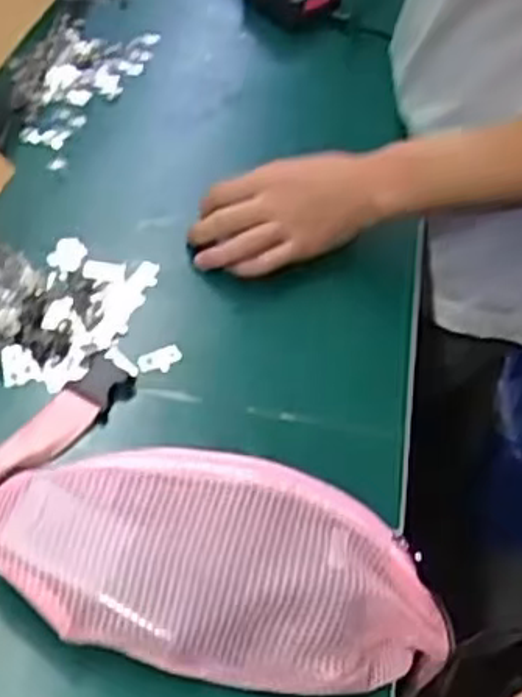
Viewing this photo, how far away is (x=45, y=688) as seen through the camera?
0.49m

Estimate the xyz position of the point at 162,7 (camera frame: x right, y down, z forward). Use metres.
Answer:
(-0.094, -0.317, 0.902)

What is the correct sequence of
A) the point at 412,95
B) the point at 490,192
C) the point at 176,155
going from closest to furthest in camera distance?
the point at 490,192, the point at 412,95, the point at 176,155

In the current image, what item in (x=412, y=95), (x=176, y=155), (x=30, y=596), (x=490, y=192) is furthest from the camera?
(x=176, y=155)

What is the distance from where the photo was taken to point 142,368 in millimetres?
663

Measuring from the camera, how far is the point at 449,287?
813mm

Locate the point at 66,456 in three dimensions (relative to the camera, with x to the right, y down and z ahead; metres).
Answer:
(-0.130, 0.071, 0.605)

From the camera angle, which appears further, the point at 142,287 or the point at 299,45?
the point at 299,45

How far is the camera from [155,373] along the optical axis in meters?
0.66

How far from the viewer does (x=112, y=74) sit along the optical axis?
0.85 metres

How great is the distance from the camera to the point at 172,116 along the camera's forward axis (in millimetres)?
852

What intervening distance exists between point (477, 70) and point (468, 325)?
0.757 feet

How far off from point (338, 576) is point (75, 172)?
0.44 m

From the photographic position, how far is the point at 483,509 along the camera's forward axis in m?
1.31

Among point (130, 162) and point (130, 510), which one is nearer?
point (130, 510)

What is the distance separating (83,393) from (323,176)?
0.769ft

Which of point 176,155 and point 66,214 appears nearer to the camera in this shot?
point 66,214

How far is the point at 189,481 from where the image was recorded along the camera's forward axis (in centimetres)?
53.7

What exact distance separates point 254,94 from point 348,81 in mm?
81

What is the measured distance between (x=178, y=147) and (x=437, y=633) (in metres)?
0.49

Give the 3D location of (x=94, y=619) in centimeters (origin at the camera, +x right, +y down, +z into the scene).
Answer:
(-9.2, 15.0, 49.7)

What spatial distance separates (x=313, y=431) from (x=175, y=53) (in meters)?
0.42

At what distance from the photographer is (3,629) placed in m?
0.50
